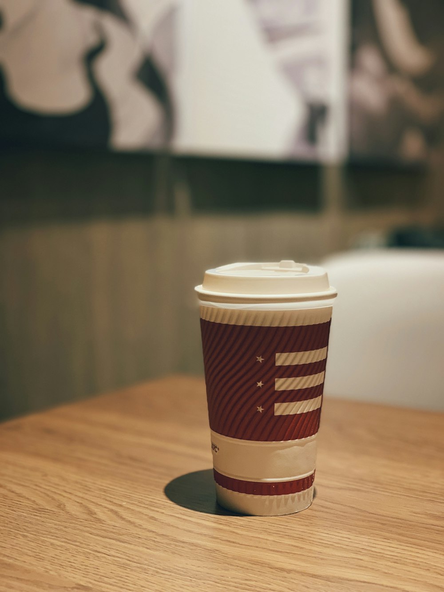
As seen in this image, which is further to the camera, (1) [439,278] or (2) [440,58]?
(2) [440,58]

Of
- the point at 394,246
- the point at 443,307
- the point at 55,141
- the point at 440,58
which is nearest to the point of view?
the point at 443,307

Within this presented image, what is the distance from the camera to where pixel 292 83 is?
2402mm

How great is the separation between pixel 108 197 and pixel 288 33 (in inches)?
39.0

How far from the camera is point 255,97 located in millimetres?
2246

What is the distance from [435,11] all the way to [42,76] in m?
2.80

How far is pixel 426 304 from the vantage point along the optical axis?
101 centimetres

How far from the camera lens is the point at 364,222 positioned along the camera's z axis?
3141 millimetres

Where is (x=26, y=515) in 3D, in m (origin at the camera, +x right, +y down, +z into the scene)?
(-0.14, 0.16, 0.48)

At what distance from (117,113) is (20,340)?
2.18ft

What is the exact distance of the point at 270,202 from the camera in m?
2.51

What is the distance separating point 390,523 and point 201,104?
70.1 inches

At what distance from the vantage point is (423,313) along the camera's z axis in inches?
39.9

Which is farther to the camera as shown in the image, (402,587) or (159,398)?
(159,398)

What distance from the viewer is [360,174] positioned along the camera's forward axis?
10.1 ft

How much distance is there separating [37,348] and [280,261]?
1324 millimetres

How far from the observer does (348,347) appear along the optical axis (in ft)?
3.50

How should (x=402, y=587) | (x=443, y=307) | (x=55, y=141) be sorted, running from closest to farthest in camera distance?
(x=402, y=587), (x=443, y=307), (x=55, y=141)

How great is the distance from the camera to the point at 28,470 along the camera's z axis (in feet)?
1.91

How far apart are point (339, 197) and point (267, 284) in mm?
2532

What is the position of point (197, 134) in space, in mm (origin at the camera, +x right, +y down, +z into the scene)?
(-77, -511, 2061)

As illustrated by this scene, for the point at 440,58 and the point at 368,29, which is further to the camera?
the point at 440,58

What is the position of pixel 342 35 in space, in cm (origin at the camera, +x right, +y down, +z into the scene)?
(49, -107, 268)
